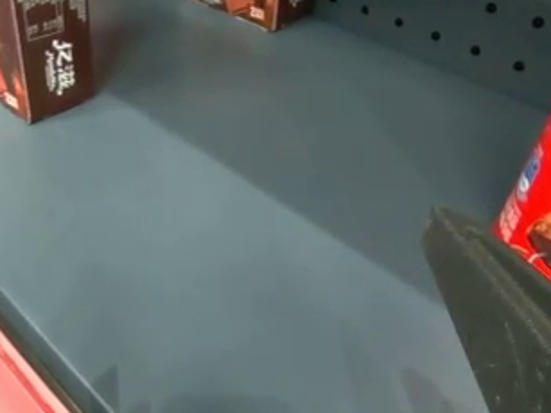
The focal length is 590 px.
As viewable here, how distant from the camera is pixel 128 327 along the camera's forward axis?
9.00 inches

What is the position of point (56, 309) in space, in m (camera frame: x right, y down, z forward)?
(-0.088, 0.042, 0.228)

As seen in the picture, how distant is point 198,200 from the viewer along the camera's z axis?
0.29 m

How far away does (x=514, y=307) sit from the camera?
0.335ft

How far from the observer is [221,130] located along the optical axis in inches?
13.09

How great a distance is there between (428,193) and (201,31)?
7.95 inches

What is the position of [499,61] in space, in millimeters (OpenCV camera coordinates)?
(130, -86, 392)

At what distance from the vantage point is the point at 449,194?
0.31 meters

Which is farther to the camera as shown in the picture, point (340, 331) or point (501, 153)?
point (501, 153)

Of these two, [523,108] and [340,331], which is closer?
[340,331]

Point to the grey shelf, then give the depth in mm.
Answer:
(271,257), 266 mm

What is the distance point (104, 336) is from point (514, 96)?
286mm

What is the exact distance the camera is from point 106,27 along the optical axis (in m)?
0.41

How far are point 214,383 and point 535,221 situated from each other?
0.14 meters

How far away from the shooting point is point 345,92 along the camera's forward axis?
374mm

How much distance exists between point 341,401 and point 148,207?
126mm

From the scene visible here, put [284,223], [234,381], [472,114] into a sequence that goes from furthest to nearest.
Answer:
[472,114], [284,223], [234,381]

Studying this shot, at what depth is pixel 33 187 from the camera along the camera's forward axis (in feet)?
0.92
